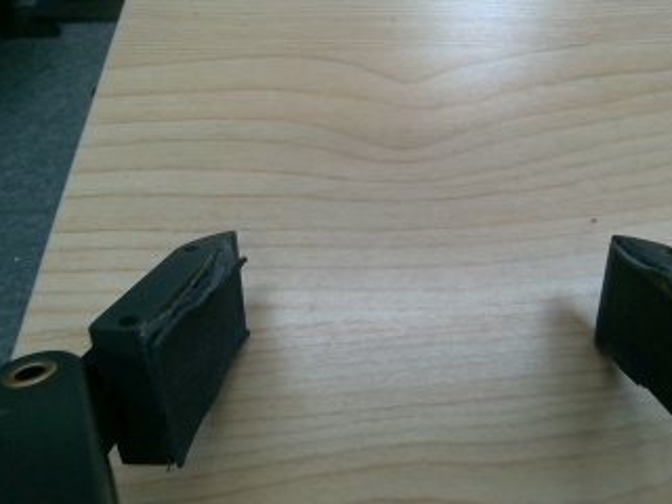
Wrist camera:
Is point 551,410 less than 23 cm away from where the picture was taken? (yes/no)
Yes
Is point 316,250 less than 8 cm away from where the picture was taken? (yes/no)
No
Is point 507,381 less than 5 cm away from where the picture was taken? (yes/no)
No
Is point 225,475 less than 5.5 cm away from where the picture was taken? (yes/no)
No
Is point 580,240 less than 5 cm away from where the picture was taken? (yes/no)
No
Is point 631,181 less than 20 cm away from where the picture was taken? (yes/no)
Yes
